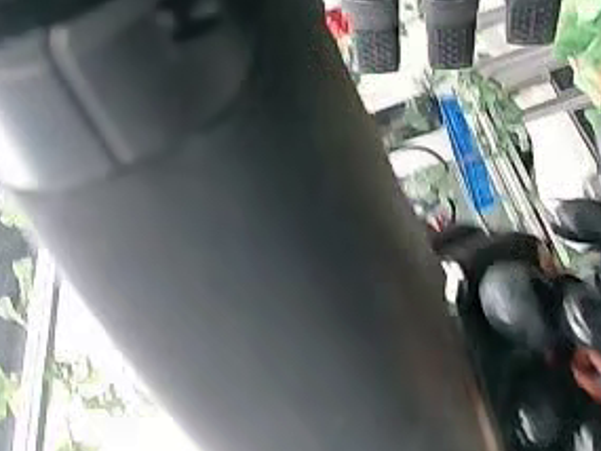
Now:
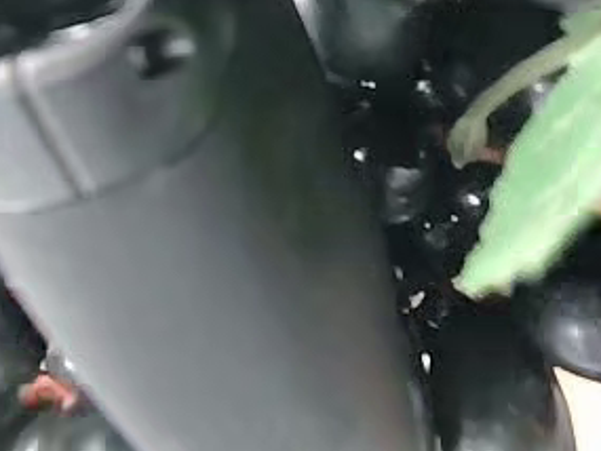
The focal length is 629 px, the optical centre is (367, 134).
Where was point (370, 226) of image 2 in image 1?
moved
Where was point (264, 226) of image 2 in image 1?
moved
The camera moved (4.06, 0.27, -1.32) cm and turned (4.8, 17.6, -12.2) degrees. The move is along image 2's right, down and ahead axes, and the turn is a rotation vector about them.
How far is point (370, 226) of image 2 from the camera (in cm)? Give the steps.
In image 1: it moved, so can't triangulate
Estimated depth ≈ 7.5 cm
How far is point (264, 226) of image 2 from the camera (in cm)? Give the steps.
In image 1: it moved, so can't triangulate
Estimated depth ≈ 6.2 cm
